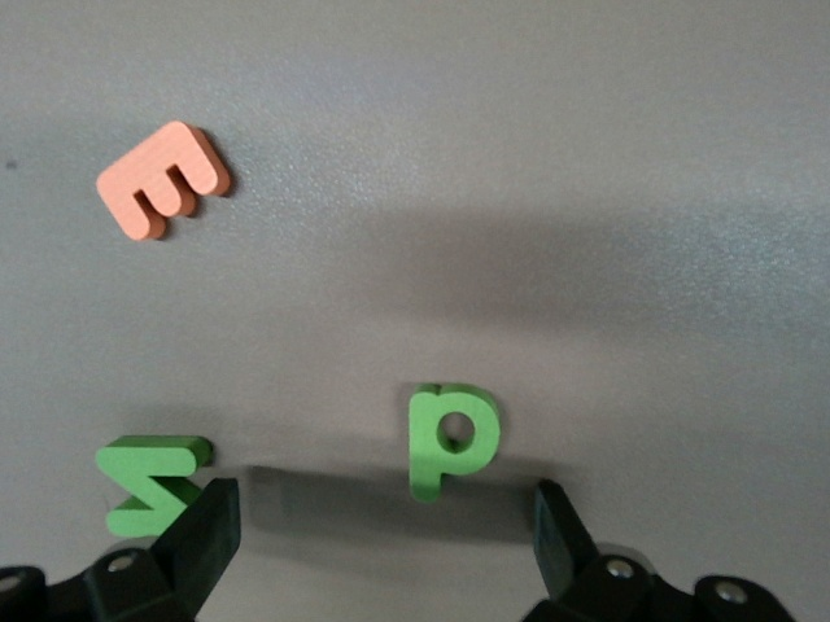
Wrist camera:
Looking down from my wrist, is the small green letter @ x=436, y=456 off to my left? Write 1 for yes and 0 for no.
0
